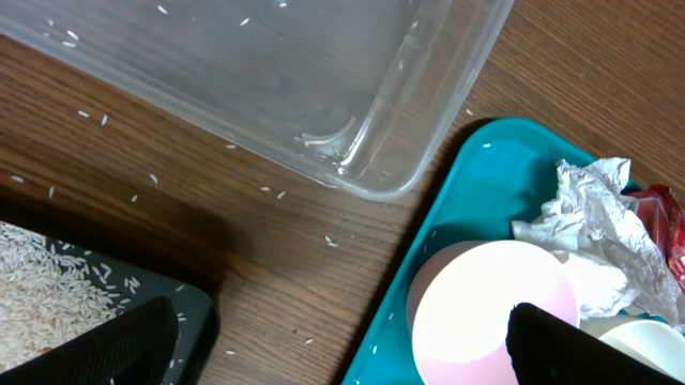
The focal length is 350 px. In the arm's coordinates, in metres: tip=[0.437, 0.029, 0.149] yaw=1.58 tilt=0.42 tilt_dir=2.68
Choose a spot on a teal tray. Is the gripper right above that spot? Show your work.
Teal tray: pixel (500, 182)
Where the gripper would land: (298, 222)
Gap right in the image ≈ 0.152 m
Gap up in the image ≈ 0.028 m
Image right, in the arm's axes = (cos(yaw), sin(yaw)) = (cos(1.58), sin(1.58)) = (-0.009, 1.000)
Image up, in the arm's axes = (-sin(yaw), cos(yaw)) = (-1.000, -0.009)
Move = gap right × image right + gap up × image up = 0.152 × (-0.009, 1.000) + 0.028 × (-1.000, -0.009) = (-0.029, 0.152) m
New position = tip + move = (0.437, 0.029) + (-0.029, 0.152) = (0.408, 0.181) m
Length of the move = √((-0.029)² + 0.152²) = 0.155 m
Lined up (within 0.02 m)? 0.155 ≥ 0.02, so no
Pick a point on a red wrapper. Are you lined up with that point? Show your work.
Red wrapper: pixel (659, 212)
Where the gripper would land: (298, 222)
Gap right in the image ≈ 0.260 m
Gap up in the image ≈ 0.007 m
Image right, in the arm's axes = (cos(yaw), sin(yaw)) = (cos(1.58), sin(1.58)) = (-0.009, 1.000)
Image up, in the arm's axes = (-sin(yaw), cos(yaw)) = (-1.000, -0.009)
Move = gap right × image right + gap up × image up = 0.260 × (-0.009, 1.000) + 0.007 × (-1.000, -0.009) = (-0.009, 0.260) m
New position = tip + move = (0.437, 0.029) + (-0.009, 0.260) = (0.428, 0.289) m
Length of the move = √((-0.009)² + 0.260²) = 0.260 m
Lined up (within 0.02 m)? 0.260 ≥ 0.02, so no
